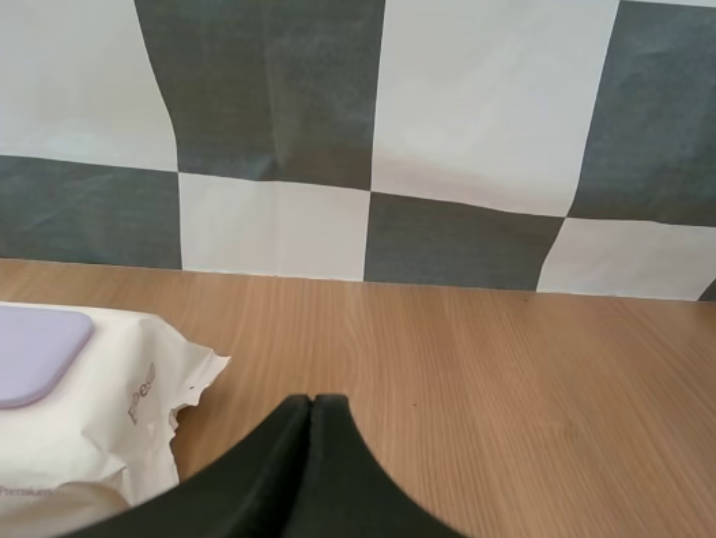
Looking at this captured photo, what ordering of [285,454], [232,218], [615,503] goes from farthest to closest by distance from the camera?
[232,218]
[615,503]
[285,454]

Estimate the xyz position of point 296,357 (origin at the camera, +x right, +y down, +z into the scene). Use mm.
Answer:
(-43, 62, 369)

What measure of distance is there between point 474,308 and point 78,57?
0.352 meters

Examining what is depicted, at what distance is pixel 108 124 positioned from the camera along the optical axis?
40.2cm

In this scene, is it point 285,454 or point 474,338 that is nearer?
point 285,454

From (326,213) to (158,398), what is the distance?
217 millimetres

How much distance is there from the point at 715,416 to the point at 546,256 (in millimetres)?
170

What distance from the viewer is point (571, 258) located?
17.66 inches

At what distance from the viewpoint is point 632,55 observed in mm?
354

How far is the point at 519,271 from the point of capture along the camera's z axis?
1.515 feet

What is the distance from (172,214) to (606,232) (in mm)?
359

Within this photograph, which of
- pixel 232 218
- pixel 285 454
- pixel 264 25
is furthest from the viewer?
pixel 232 218

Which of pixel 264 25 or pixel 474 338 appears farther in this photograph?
pixel 474 338

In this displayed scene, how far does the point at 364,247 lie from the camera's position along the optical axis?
1.480 feet

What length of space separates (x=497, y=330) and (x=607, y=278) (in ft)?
0.416

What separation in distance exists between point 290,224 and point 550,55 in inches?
9.20

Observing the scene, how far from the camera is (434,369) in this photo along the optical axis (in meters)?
0.371

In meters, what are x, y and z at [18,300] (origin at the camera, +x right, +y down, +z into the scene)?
(-0.253, 0.023, 0.398)

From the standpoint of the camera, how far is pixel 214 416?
31.4 centimetres

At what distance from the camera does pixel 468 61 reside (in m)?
0.355

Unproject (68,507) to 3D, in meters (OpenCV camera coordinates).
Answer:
(-0.112, 0.092, 0.205)

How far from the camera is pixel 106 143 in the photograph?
1.348 ft

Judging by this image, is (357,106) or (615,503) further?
(357,106)
